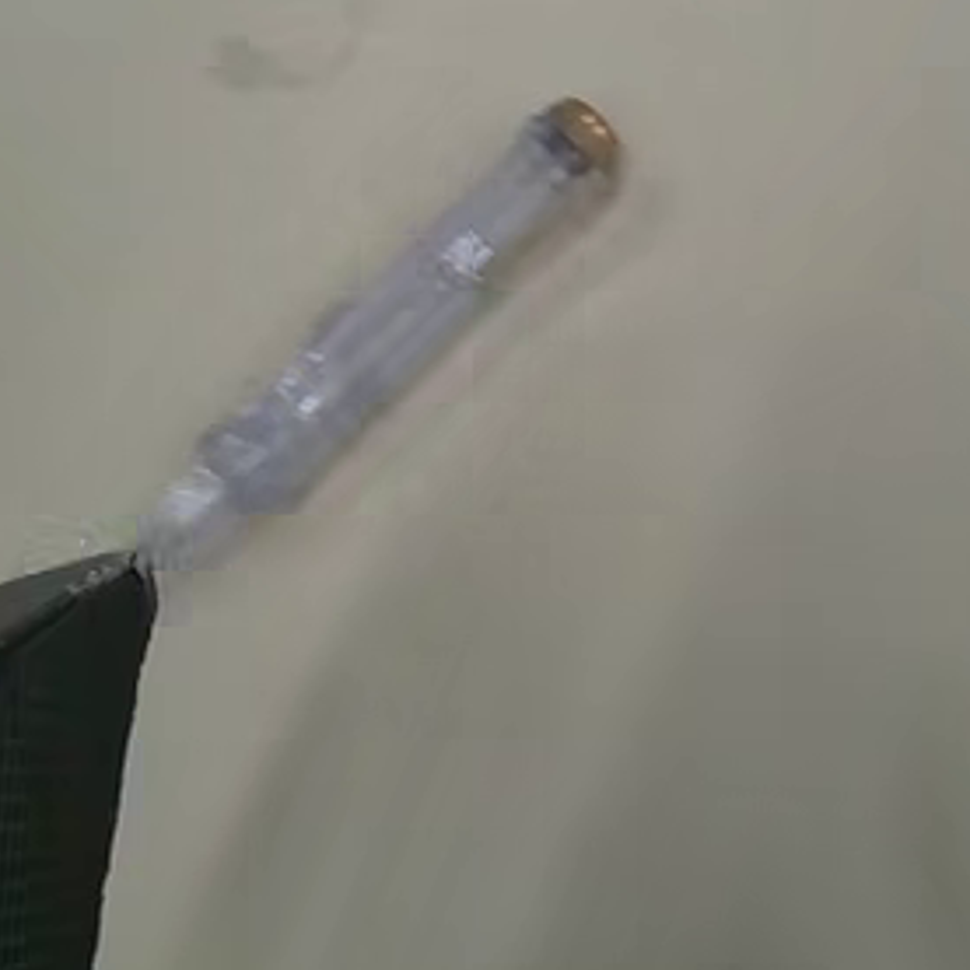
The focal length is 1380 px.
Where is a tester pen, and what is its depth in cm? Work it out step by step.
Location: (393, 330)
Endpoints: (338, 304), (416, 384)
Size in pixels = sqrt((416 - 338)^2 + (384 - 304)^2) = 112 px
True size ≈ 1.6 cm
Depth = focal length * true size / size in pixels = 1380 * 1.6 / 112 = 19.7 cm
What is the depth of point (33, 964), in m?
0.076
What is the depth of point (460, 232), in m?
0.195
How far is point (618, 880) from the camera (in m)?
0.162
